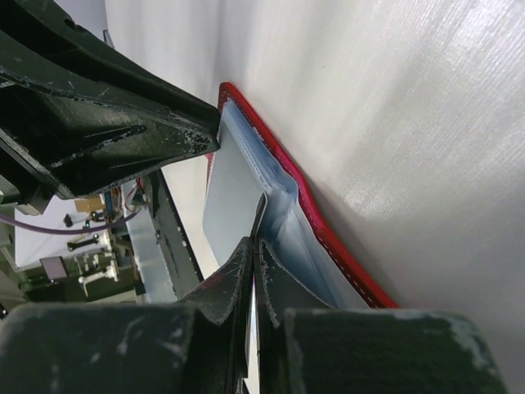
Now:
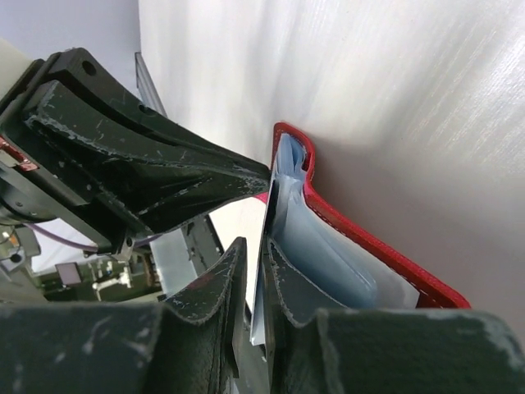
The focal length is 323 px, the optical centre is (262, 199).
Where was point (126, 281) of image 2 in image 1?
[113, 275]
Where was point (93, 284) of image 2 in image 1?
[79, 278]
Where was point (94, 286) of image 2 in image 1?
[80, 279]
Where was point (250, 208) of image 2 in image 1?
[201, 179]
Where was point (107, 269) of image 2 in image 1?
[94, 263]
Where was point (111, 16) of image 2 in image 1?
out of view
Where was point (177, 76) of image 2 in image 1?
[137, 48]
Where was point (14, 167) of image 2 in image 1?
out of view
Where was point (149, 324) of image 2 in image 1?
on the gripper
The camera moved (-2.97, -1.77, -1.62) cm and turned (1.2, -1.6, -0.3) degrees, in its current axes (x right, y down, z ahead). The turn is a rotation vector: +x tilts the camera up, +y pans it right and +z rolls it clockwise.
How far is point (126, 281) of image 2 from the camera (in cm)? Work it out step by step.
In image 1: (113, 275)
Lens distortion: small
Without the rotation = (113, 275) rotated by (-1.2, 1.6, 0.3) degrees = (123, 280)
Parallax in x = 123 - 126 = -3 px, too small to triangulate
Depth by eye ~ 326.5 cm
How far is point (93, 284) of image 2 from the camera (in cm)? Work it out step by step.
In image 1: (79, 278)
Lens distortion: small
Without the rotation = (79, 278) rotated by (-1.2, 1.6, 0.3) degrees = (89, 283)
Parallax in x = 89 - 93 = -4 px, too small to triangulate
Depth by eye ~ 328.9 cm
